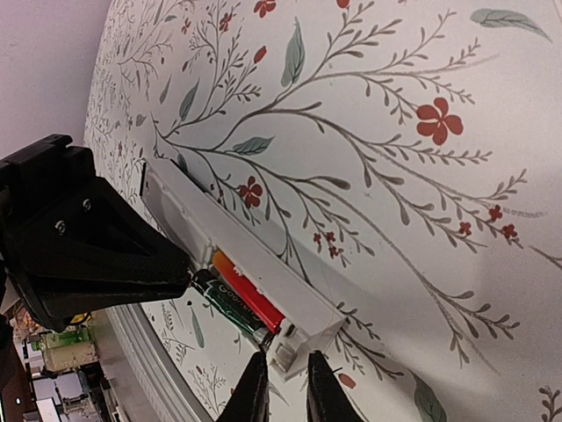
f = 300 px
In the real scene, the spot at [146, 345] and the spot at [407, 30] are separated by 35.5 cm, point to point.
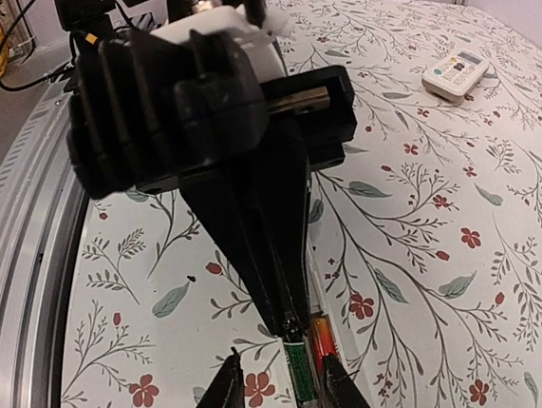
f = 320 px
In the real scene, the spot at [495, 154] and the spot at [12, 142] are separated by 53.3 cm, point to point.
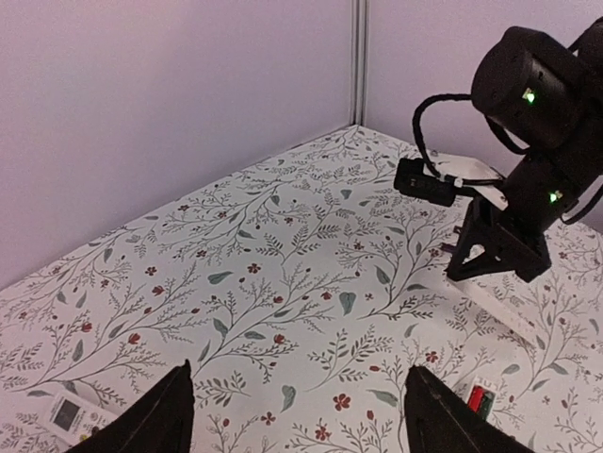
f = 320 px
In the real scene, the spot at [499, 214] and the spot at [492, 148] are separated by 50.6 cm, point to point.
